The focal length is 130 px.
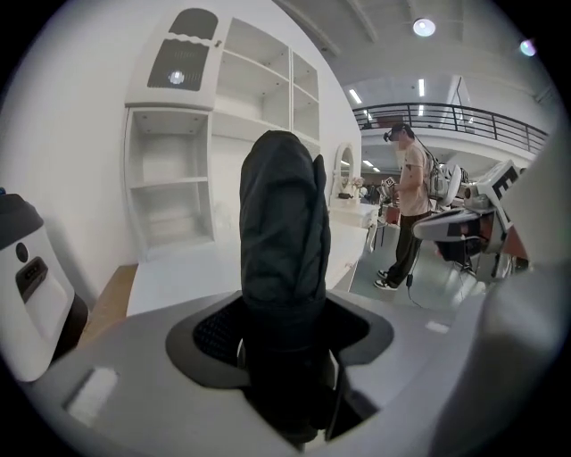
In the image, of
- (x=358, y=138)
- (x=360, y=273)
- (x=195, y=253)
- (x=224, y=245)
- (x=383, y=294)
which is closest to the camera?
(x=195, y=253)

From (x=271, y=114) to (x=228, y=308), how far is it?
922 millimetres

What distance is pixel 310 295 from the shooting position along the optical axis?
7.8cm

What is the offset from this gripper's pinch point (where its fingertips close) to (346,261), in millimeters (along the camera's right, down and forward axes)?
(259, 91, 410)

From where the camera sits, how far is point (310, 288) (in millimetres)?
78

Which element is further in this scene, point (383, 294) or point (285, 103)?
point (383, 294)

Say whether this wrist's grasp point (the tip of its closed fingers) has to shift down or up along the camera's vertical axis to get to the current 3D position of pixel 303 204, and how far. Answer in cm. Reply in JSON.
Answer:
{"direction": "up", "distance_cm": 6.7}

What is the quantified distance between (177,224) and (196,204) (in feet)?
0.440

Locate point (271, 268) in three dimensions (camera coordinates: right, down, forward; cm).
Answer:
(-0.6, 2.4, 7.6)

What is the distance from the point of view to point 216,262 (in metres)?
0.365

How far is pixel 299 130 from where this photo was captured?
2.878ft

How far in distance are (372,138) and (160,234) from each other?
523.1cm

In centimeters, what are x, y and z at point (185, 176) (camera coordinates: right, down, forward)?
(-46.0, -23.9, 53.6)

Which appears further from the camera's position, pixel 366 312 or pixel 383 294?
pixel 383 294

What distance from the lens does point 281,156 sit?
3.27 inches

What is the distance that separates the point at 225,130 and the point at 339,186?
1438 millimetres

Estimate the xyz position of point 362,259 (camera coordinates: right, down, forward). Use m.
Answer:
(1.246, 0.509, 1.881)

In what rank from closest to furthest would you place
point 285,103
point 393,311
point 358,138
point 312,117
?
point 393,311, point 285,103, point 312,117, point 358,138

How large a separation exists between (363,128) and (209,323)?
18.015ft

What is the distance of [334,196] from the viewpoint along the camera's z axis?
60.89 inches

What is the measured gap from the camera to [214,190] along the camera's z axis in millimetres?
659

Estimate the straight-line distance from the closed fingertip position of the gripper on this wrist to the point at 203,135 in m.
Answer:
0.575

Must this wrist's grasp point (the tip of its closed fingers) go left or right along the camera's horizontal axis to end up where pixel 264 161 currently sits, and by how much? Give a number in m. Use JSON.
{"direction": "left", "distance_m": 0.020}

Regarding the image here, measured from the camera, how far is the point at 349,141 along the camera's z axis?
5.624ft

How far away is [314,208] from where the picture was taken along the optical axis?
0.086 m

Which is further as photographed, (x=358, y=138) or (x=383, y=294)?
(x=358, y=138)

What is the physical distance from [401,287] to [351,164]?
5.785 feet
